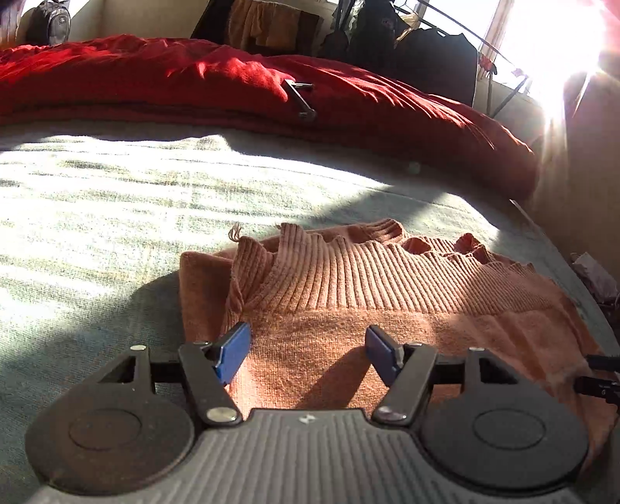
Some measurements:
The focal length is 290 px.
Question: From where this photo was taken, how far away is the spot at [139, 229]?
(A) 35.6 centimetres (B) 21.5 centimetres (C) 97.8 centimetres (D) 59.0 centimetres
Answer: B

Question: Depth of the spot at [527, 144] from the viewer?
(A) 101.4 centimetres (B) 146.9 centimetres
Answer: B

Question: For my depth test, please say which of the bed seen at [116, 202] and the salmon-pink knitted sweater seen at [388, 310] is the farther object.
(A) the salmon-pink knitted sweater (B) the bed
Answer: B

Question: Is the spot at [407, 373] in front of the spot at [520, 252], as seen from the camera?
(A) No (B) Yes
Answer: B

